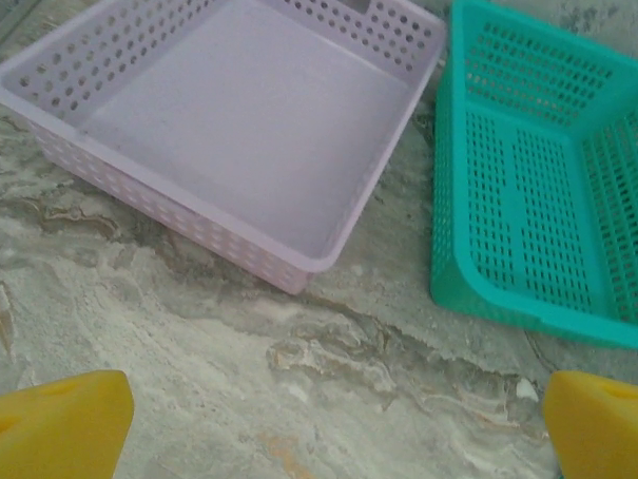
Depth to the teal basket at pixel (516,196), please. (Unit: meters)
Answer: The depth is 0.451 meters.
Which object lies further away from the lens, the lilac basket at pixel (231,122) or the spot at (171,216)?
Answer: The lilac basket at pixel (231,122).
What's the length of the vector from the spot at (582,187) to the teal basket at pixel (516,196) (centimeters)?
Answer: Roughly 10.2 centimeters in a straight line.
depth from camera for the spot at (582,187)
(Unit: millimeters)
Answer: It's 482 millimeters away.
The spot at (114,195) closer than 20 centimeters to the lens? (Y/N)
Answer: N.
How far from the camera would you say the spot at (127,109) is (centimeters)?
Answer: Approximately 37.8 centimeters.
